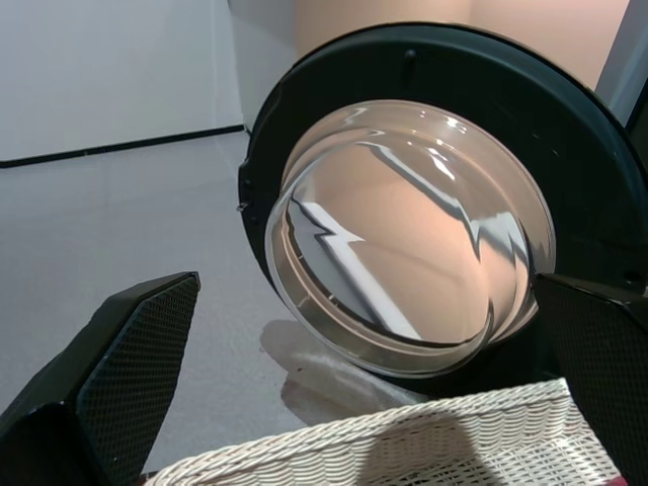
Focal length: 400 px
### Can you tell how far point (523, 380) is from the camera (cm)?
Roughly 40 cm.

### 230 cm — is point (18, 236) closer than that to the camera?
yes

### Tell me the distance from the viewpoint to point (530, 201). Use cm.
Somewhere near 31 cm.

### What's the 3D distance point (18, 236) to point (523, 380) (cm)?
Estimated: 128 cm.

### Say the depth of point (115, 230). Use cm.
That's 113 cm.

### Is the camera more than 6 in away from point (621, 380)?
no

